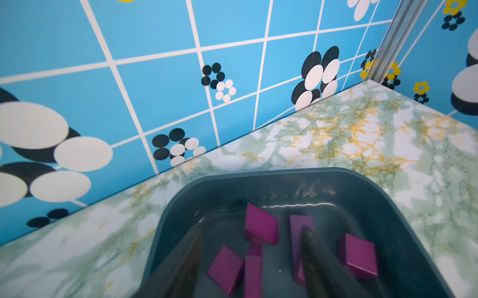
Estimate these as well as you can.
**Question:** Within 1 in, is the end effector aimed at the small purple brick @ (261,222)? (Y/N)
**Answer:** N.

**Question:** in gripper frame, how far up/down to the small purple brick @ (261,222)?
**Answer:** 3.4 in down.

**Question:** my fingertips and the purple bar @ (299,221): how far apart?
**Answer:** 5.6 in.

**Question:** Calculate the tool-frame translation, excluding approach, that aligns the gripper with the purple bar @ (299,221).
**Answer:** 2.6 in right, 3.7 in down.

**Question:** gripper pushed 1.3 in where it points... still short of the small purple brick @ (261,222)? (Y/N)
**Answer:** Y.

